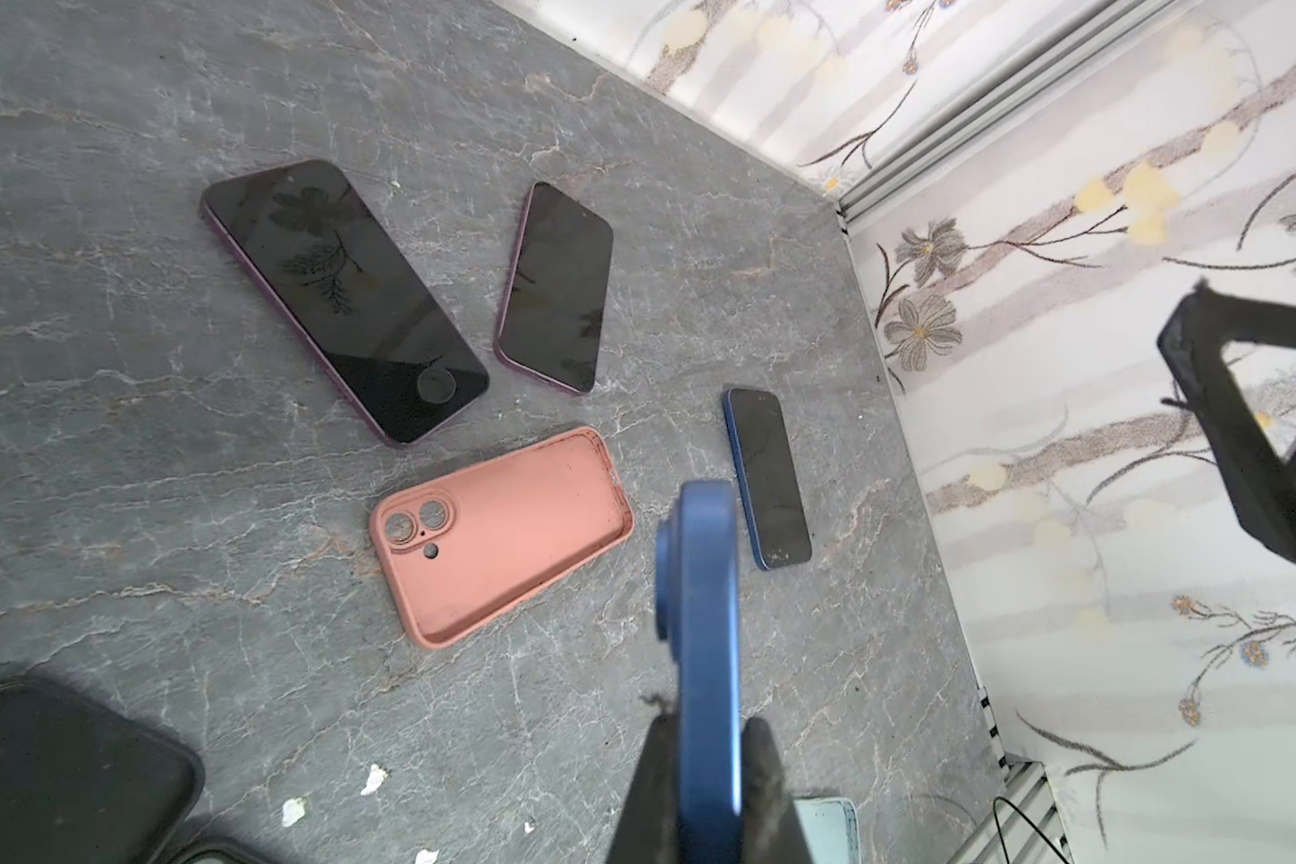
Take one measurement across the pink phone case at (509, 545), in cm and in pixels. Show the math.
True size ≈ 7.5 cm
Edges: (479, 464), (528, 597)
Size in the image = √((528 - 479)² + (597 - 464)²) = 142 px
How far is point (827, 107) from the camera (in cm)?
74.9
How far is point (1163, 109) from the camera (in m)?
0.67
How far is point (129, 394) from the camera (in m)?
0.24
